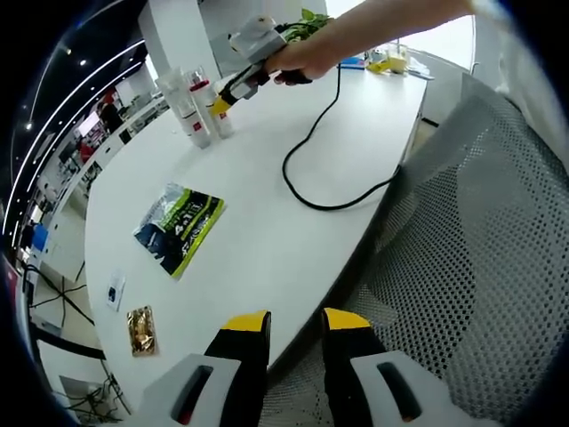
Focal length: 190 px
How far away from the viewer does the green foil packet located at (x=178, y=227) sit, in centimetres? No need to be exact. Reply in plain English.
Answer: 22 centimetres.
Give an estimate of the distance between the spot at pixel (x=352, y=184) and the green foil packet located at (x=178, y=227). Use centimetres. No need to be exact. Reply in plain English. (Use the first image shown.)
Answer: About 24 centimetres, straight-line.
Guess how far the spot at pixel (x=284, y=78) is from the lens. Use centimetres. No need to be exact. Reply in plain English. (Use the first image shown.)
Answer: About 25 centimetres.
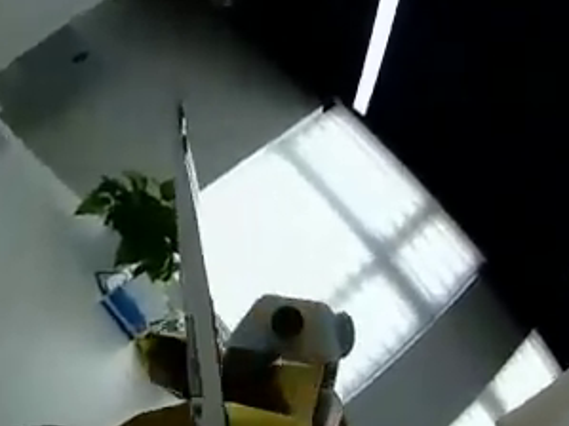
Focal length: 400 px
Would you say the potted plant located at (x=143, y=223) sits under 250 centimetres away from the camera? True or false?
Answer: True
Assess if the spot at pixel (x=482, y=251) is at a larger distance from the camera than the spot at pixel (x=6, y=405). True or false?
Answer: True
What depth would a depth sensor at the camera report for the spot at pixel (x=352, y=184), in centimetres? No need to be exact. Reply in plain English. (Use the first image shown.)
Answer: The camera is 22 centimetres from the spot at pixel (x=352, y=184).
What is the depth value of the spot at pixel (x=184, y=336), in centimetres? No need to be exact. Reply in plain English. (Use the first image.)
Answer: Roughly 15 centimetres.
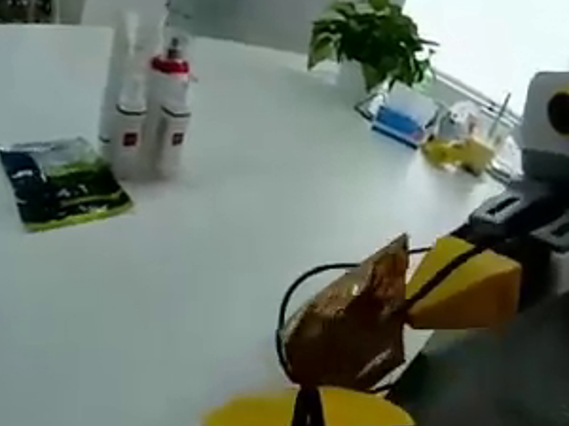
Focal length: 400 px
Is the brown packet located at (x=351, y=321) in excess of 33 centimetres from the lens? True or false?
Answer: False
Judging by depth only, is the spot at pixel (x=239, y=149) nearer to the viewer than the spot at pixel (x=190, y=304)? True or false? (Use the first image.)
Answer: False
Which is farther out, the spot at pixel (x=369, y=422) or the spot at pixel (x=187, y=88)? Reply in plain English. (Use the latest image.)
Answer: My answer is the spot at pixel (x=187, y=88).
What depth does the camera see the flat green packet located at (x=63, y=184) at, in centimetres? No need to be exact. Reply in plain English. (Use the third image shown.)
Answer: 36 centimetres, roughly.
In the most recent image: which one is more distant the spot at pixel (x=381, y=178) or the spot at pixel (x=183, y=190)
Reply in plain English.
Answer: The spot at pixel (x=381, y=178) is the farther one.
